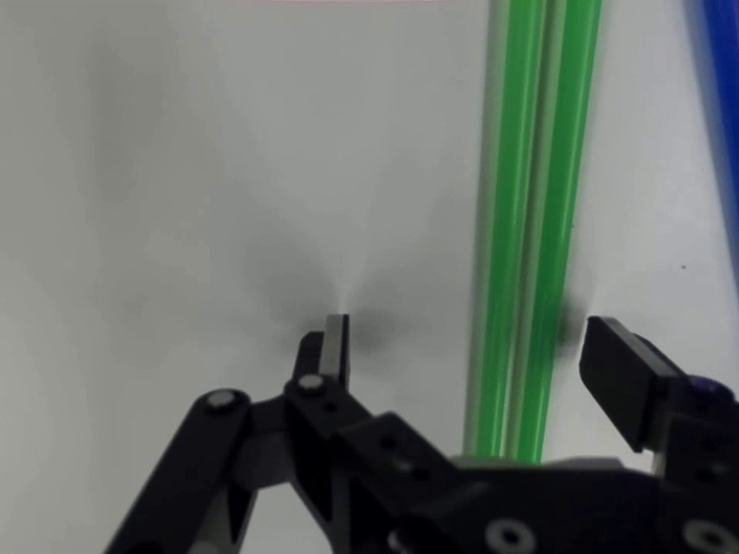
> Which one's nearer, point [436, 337] or point [586, 86]?
point [586, 86]
> Roughly how far is point [568, 313] from point [436, 337] in the actual scene?
approx. 4.1 cm
> What's the range from the camera to point [450, 327]?
approx. 16.3 cm
> Along the viewing direction, how far away is point [222, 278]?
approx. 15.5 cm
